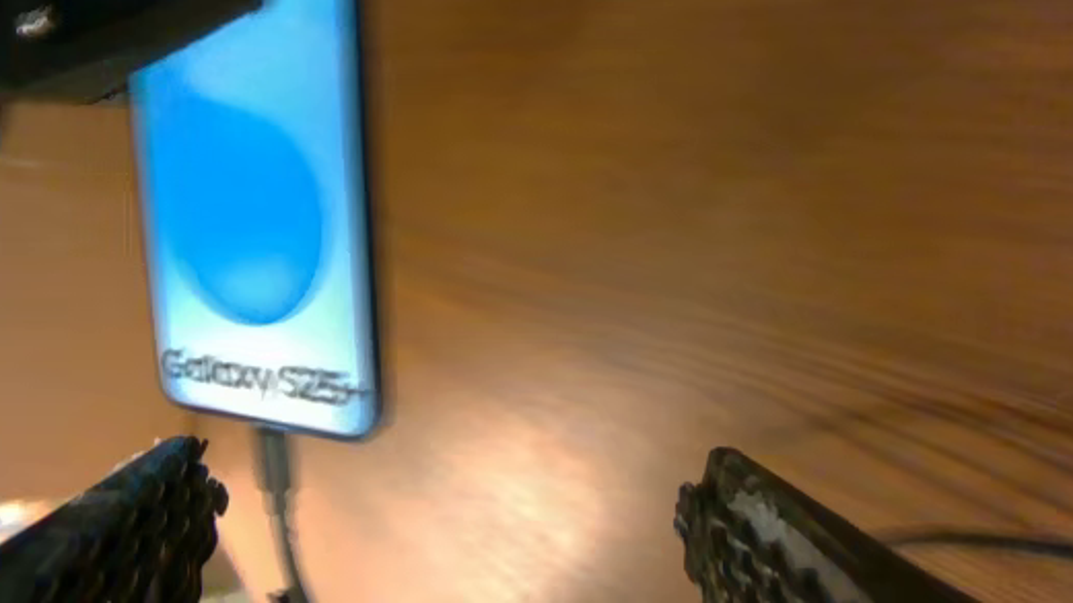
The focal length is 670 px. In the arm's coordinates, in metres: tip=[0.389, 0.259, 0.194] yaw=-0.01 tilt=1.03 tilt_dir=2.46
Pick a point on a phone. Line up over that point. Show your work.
Phone: at (250, 105)
Going straight down, the gripper lands at: (950, 390)
Error right in the picture ≈ -0.076 m
Error up in the picture ≈ 0.072 m
Picture right, in the arm's axes = (cos(yaw), sin(yaw)) = (cos(-0.01), sin(-0.01)) = (1.000, -0.010)
Picture up, in the arm's axes = (-sin(yaw), cos(yaw)) = (0.010, 1.000)
Move = error right × picture right + error up × picture up = -0.076 × (1.000, -0.010) + 0.072 × (0.010, 1.000) = (-0.075, 0.073) m
Goal = tip + move = (0.389, 0.259) + (-0.075, 0.073) = (0.314, 0.332) m
Length of the move = √((-0.075)² + 0.073²) = 0.105 m
Lined up before moving (within 0.02 m)? 0.105 ≥ 0.02, so no
